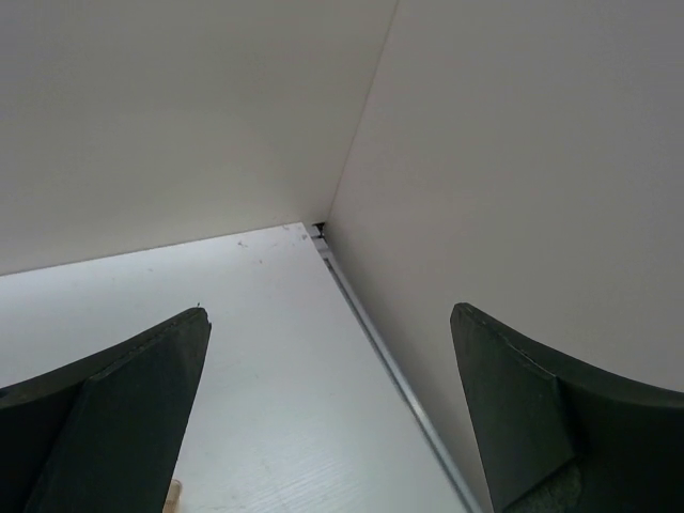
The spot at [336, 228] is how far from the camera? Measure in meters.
0.697 m

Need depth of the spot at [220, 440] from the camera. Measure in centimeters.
44.9 cm

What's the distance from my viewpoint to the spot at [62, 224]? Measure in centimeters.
49.2 cm

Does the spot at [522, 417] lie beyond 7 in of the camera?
No

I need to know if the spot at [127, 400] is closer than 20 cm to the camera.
Yes

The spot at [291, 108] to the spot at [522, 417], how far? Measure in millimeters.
493 mm

